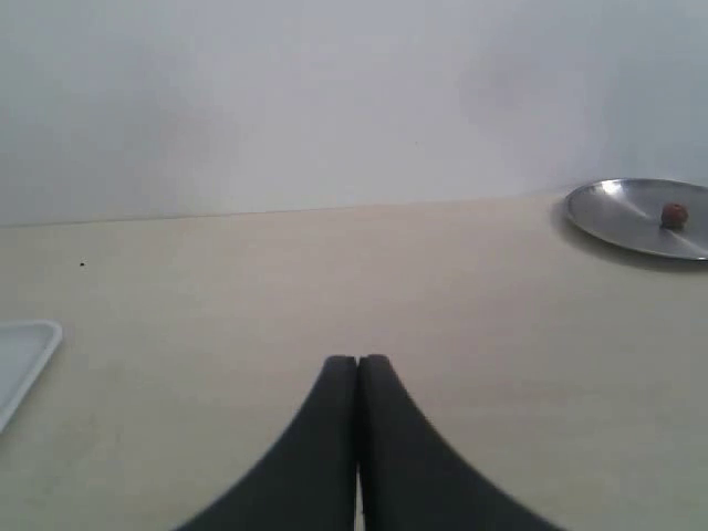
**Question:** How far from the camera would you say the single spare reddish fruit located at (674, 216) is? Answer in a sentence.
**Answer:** From the lens, the single spare reddish fruit located at (674, 216) is about 570mm away.

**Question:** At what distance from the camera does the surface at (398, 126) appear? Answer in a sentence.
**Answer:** The z-distance from the camera to the surface at (398, 126) is 627mm.

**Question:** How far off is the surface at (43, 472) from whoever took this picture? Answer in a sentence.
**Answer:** The estimated depth of the surface at (43, 472) from the camera is 346mm.

